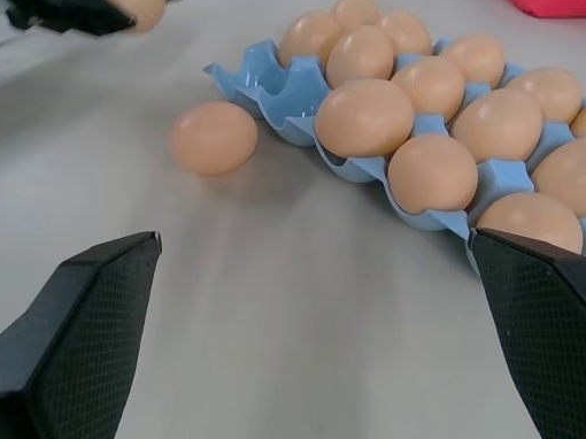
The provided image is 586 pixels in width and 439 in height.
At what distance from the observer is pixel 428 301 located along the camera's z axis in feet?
0.677

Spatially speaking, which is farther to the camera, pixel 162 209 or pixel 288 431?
pixel 162 209

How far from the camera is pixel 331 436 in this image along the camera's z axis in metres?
0.168

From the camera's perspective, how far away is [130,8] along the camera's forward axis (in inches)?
11.05

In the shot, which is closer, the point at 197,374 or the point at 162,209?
the point at 197,374

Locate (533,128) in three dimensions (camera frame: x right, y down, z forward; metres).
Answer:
(0.124, -0.047, 0.230)

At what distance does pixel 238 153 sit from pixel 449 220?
0.393 feet

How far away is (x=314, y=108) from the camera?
286mm

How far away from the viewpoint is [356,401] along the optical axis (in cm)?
17.6

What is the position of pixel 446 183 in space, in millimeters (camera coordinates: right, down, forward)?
(71, -17, 209)

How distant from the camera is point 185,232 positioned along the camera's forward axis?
24.0cm

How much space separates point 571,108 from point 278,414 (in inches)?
8.79

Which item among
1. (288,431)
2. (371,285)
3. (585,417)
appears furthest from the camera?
(371,285)

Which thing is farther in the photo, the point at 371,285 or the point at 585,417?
the point at 371,285

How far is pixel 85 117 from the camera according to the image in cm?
31.0

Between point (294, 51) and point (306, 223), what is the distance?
5.39 inches

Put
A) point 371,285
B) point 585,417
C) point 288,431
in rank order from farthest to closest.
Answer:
1. point 371,285
2. point 288,431
3. point 585,417

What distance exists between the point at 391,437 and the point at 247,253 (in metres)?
0.106

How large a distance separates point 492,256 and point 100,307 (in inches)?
2.97

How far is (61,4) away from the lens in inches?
10.39

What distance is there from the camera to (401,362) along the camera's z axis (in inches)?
7.33

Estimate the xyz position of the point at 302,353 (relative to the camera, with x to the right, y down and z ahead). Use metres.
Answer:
(0.004, 0.056, 0.190)

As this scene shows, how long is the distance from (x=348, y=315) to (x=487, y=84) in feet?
0.554
